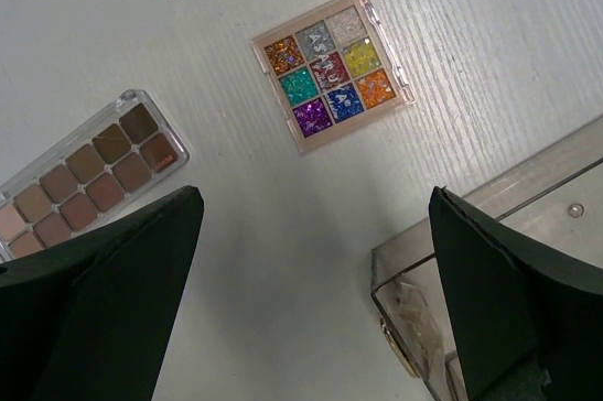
> Which would a vertical shutter slit moving right-to-left across the frame expose last, the grey-cased palette at pixel (85, 174) or the multicoloured palette at pixel (331, 69)?
the grey-cased palette
> Two claims: the grey-cased palette at pixel (85, 174) is to the left of the multicoloured palette at pixel (331, 69), or the grey-cased palette at pixel (85, 174) is to the right of the multicoloured palette at pixel (331, 69), from the camera's view. Which direction appears in the false claim: left or right?
right
